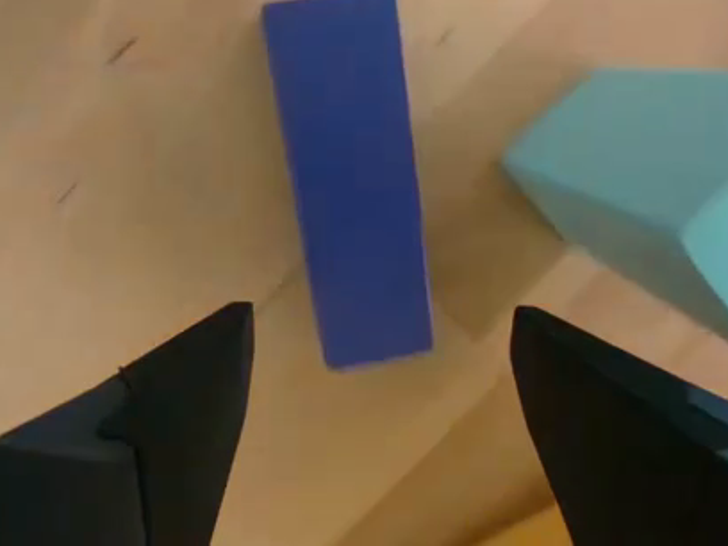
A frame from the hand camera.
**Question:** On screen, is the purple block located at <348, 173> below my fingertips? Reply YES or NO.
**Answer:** NO.

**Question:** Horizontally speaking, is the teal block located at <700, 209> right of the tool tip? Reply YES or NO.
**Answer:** YES.

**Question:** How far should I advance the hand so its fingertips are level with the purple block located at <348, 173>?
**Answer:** 2 cm.

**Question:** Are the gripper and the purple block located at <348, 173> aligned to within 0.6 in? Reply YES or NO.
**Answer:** NO.

